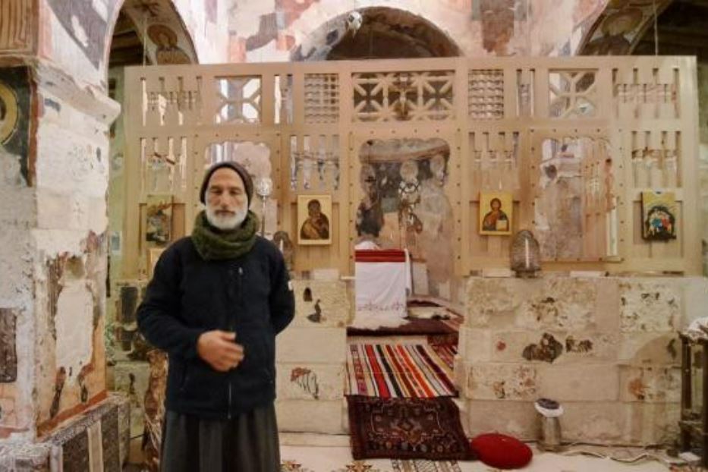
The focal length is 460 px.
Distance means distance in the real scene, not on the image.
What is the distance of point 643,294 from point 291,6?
6527 millimetres

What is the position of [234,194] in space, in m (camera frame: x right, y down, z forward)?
(-0.56, -0.20, 2.20)

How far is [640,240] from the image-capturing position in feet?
13.5

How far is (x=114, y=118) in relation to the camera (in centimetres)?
339

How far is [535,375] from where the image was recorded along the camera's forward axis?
155 inches

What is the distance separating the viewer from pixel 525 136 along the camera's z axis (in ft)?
13.6

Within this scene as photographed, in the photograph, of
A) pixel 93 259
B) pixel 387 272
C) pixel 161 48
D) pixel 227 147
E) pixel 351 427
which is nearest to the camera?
pixel 93 259

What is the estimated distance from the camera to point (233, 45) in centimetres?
737

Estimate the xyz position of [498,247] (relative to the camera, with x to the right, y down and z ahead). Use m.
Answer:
(1.30, 0.11, 4.18)

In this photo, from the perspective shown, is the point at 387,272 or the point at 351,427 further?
the point at 387,272

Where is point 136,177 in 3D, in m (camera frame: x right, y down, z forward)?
(-2.00, -0.53, 4.27)

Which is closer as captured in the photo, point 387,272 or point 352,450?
point 352,450

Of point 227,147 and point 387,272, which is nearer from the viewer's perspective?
point 227,147

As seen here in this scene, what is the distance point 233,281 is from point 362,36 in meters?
8.02

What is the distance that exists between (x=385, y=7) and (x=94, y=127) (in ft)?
19.1

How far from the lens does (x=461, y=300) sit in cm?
902

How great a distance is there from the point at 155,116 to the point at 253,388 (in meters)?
3.14

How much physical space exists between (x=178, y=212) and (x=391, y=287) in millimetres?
5162

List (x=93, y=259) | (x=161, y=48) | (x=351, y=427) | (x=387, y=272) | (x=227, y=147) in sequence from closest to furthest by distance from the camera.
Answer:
(x=93, y=259), (x=351, y=427), (x=161, y=48), (x=227, y=147), (x=387, y=272)

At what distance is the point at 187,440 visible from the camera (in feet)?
6.98

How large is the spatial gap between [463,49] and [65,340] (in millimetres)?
7061

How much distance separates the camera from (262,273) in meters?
2.20

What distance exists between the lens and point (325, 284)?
4082 millimetres
